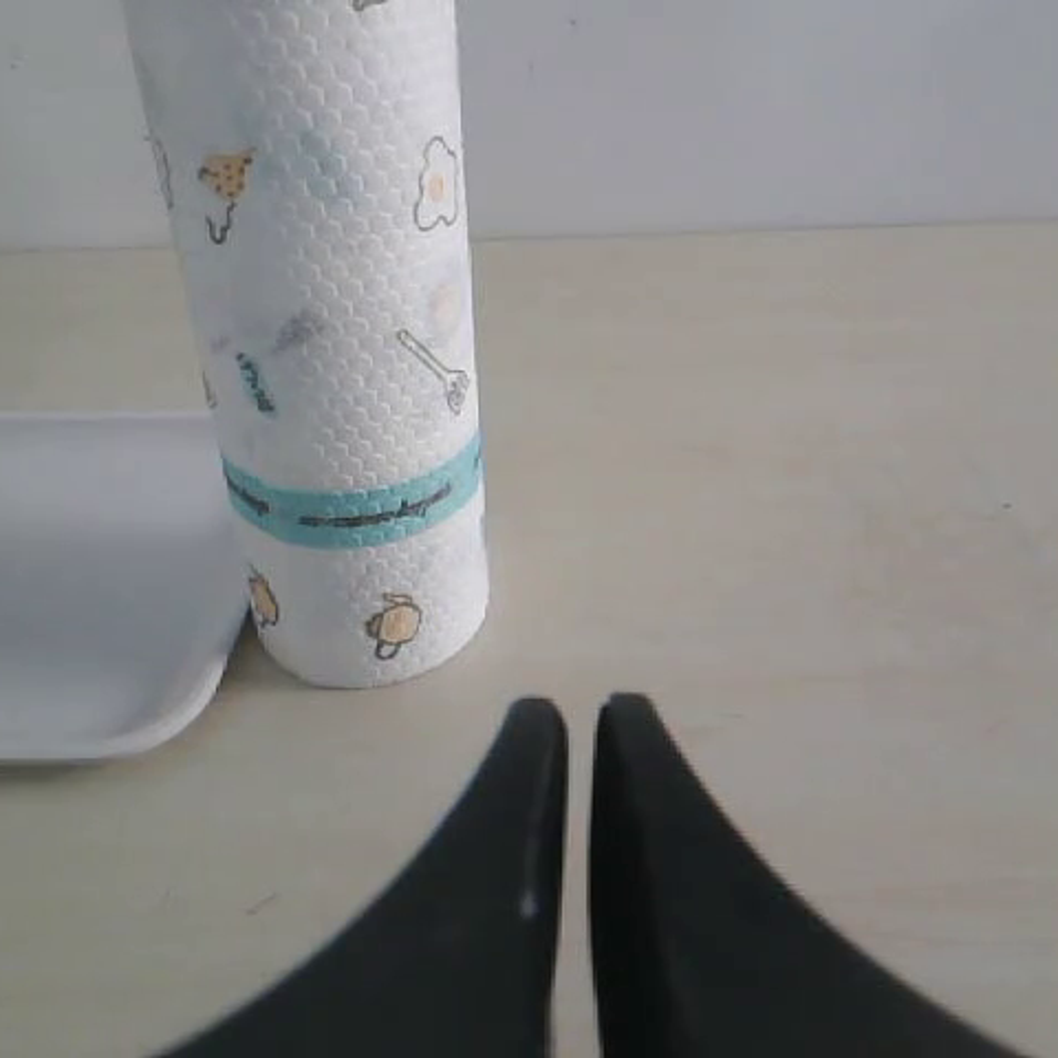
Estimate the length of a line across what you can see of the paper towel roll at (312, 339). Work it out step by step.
Real span ≈ 7.7 cm
Edge pixels: (201, 346), (472, 330)
Apparent span = √((472 − 201)² + (346 − 330)²) = 271 px
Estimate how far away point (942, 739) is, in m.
0.347
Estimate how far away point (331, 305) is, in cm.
29.1
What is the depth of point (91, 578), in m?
0.418
